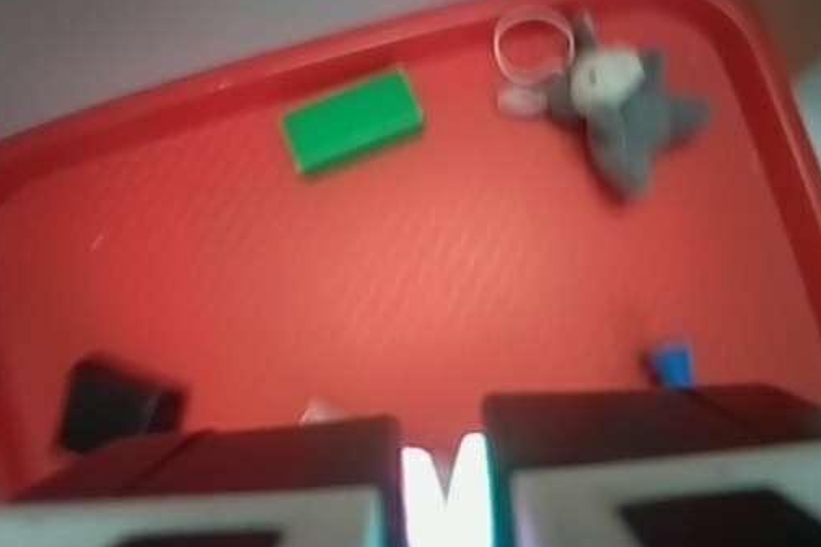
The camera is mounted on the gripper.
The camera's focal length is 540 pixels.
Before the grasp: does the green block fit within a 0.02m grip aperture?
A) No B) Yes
A
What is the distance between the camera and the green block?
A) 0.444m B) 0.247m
B
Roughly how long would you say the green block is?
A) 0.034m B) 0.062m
B
